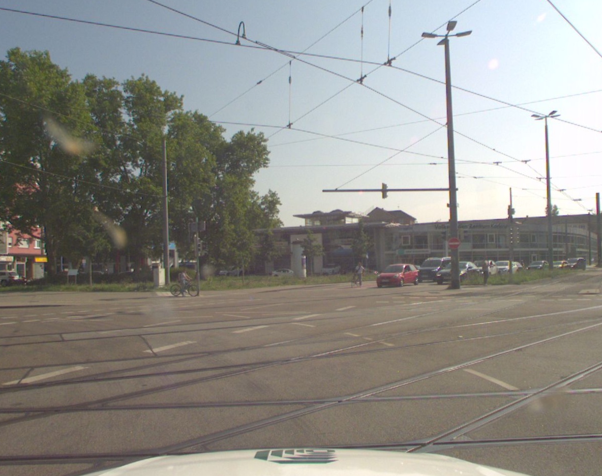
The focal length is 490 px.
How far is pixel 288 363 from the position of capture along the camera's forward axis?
7.37m

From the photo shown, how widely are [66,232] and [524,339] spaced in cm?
5224

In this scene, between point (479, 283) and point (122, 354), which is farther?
point (479, 283)

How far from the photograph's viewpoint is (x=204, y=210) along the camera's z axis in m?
60.5

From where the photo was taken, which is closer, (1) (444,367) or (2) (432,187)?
(1) (444,367)

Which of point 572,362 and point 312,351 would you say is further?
point 312,351

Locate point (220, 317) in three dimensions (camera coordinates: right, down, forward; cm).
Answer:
(-238, 233, 1445)

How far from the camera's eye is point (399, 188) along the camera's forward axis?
28495 millimetres

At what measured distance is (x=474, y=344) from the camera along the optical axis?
8.85 meters

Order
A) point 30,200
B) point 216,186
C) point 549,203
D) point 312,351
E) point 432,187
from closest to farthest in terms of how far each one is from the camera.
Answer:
point 312,351
point 432,187
point 30,200
point 549,203
point 216,186

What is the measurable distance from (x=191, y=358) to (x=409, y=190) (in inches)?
873

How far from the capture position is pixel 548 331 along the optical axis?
1035 centimetres

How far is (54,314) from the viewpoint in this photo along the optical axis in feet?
52.3

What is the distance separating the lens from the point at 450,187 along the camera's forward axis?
87.7 ft

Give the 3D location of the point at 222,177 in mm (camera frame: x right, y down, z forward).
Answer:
(-8780, -6597, 55149)

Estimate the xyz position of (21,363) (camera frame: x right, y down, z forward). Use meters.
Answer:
(-4.57, 2.03, 7.86)

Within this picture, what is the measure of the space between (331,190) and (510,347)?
23022mm

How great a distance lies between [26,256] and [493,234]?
2688 inches

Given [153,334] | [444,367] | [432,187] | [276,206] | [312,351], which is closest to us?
[444,367]

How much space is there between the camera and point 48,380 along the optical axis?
655 centimetres

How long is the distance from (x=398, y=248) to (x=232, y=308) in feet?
200

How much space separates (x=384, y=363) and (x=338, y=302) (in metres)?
11.7

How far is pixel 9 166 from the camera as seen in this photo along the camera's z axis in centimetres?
3809
